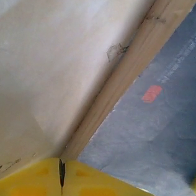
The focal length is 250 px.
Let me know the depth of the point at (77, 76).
about 7.1 cm
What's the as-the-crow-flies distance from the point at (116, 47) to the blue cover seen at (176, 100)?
about 3.0 cm
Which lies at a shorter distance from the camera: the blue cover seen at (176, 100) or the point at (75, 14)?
the point at (75, 14)
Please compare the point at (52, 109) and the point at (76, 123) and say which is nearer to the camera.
the point at (52, 109)
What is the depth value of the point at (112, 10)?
about 6.5 cm
